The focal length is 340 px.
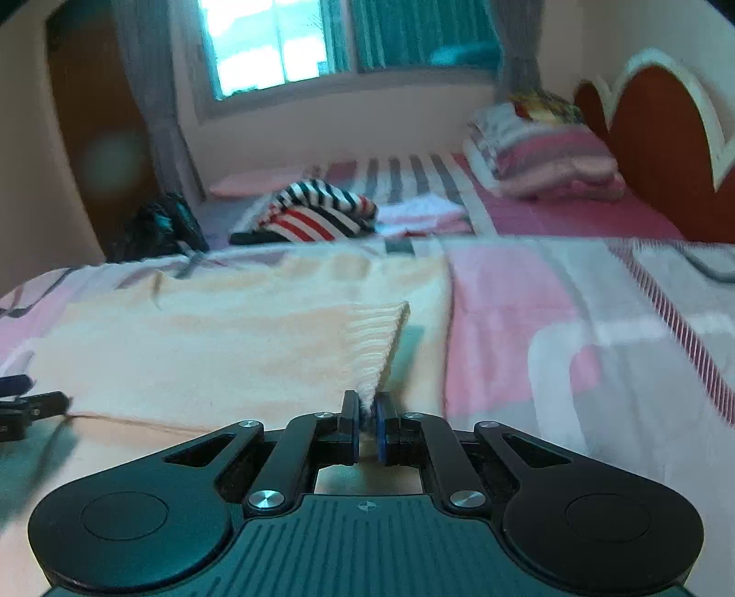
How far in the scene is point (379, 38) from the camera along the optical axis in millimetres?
1329

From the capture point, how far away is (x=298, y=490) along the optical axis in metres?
0.060

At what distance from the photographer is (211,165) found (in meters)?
1.674

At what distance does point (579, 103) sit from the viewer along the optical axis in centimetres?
121.7

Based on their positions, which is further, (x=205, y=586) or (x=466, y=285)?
(x=466, y=285)

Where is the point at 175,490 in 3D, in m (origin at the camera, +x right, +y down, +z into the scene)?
(-0.038, 0.034, 0.053)

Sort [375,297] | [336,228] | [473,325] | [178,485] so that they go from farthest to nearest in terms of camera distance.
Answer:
1. [336,228]
2. [375,297]
3. [473,325]
4. [178,485]

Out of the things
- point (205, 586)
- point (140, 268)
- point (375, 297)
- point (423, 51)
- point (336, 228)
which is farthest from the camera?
point (423, 51)

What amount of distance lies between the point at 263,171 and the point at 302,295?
1.643 m

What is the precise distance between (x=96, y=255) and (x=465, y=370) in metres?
2.913

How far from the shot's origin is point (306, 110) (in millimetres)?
1504

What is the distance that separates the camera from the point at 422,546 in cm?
4.4

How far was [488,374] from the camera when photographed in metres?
0.181

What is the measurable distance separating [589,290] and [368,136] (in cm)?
163.3

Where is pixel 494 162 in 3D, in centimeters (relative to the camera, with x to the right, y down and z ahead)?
(46.1, -56.0, 107.8)

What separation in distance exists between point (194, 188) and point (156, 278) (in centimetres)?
174.0

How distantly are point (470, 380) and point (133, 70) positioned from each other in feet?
6.977

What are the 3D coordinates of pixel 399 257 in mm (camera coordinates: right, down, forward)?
(28, -50, 283)

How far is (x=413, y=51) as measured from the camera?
1389 mm

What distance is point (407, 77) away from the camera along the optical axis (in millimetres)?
1385

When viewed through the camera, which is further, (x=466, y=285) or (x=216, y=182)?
(x=216, y=182)

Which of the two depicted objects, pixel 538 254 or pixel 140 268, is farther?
pixel 140 268

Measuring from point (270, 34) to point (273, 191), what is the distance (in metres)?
1.014
